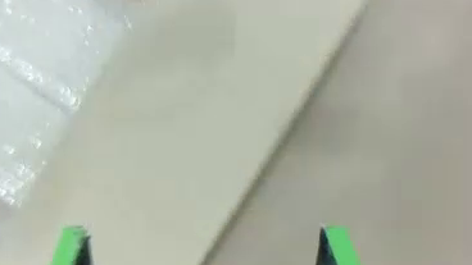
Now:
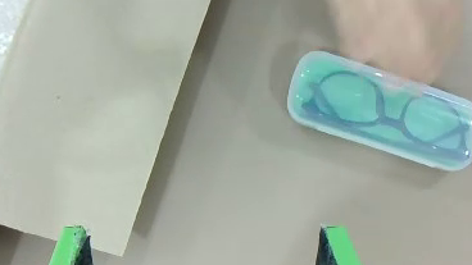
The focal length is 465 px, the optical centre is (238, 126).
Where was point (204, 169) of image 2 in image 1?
out of view
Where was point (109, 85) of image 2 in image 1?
[172, 194]
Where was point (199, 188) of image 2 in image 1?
out of view
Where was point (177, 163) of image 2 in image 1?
out of view
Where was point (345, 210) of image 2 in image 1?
out of view
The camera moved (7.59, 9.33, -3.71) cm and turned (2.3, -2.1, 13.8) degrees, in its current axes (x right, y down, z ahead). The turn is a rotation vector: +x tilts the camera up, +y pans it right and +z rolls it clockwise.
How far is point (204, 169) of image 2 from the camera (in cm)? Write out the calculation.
Same point in image 1: out of view, so can't triangulate
Estimated depth ~ 38.1 cm
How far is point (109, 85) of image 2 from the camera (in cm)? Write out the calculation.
Same point in image 1: (172, 194)
Lens distortion: small
With the camera's turn undone = (172, 194) rotated by (-2.3, 2.1, -13.8) degrees = (209, 225)
Shift in y = 225 - 85 = 140 px
Pixels from centre = 225 - 126 = 99 px
Depth = (focal length * move down - pixels from centre * move ahead) / shift = (465 * 9.33 - 99 * (-3.71)) / 140 = (4338.45 - (-367.29)) / 140 = 4705.74 / 140 = 33.6 cm
